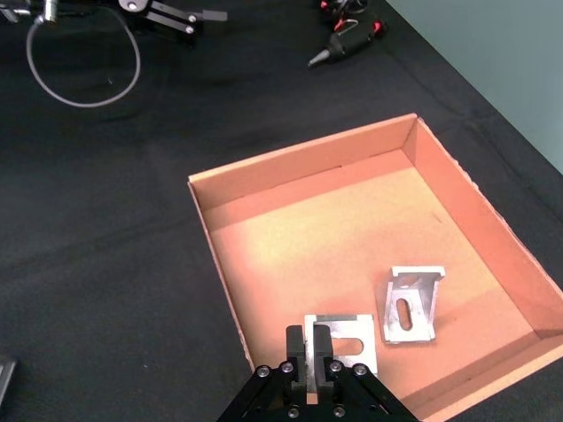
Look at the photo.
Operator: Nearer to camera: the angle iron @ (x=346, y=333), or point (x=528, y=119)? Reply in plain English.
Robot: The angle iron @ (x=346, y=333), by the look of it.
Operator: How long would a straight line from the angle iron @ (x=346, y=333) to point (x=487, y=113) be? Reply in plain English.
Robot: Approximately 31.8 centimeters.
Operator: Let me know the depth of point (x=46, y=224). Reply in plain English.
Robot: Somewhere near 26.8 centimeters.
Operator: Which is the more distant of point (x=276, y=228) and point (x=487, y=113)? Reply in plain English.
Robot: Point (x=487, y=113), I'd say.
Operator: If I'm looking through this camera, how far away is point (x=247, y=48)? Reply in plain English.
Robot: The depth is 39.4 centimeters.
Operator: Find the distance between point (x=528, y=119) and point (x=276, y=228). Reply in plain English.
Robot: Just about 58.4 centimeters.
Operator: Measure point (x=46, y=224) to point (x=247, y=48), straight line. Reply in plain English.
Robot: About 27.3 centimeters.
